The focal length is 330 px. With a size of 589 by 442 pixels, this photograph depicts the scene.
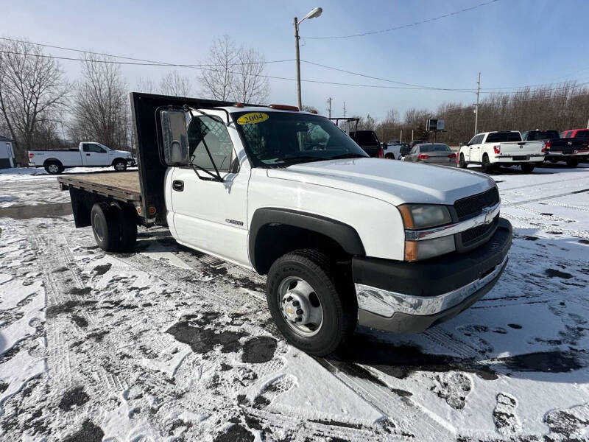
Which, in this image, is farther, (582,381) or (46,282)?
(46,282)

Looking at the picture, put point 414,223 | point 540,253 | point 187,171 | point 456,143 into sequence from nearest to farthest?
point 414,223 → point 187,171 → point 540,253 → point 456,143

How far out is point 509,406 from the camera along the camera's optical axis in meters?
2.11

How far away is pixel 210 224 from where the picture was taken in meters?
3.43

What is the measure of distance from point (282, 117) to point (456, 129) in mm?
75746

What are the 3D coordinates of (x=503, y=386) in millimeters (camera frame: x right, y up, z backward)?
(1428, -1127, -2275)

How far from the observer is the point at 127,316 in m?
3.31

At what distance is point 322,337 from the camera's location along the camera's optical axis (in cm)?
250

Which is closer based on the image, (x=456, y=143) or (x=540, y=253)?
(x=540, y=253)

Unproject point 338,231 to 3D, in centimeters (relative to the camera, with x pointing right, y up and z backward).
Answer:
(29, -7, -225)

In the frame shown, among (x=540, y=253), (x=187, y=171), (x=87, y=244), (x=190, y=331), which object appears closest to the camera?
(x=190, y=331)

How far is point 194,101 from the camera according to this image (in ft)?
14.6

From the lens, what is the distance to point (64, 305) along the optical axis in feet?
11.7

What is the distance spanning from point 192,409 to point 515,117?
7684 cm

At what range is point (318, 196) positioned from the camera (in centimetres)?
238

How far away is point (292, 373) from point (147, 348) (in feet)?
4.13

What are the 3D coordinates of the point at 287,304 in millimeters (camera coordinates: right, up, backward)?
(-56, -670, -2674)

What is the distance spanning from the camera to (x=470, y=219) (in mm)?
2291

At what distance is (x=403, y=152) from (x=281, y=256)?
26249 mm

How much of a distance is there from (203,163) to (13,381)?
230 cm

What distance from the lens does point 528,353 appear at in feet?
8.55

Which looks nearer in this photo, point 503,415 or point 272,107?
point 503,415

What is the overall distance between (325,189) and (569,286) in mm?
3226
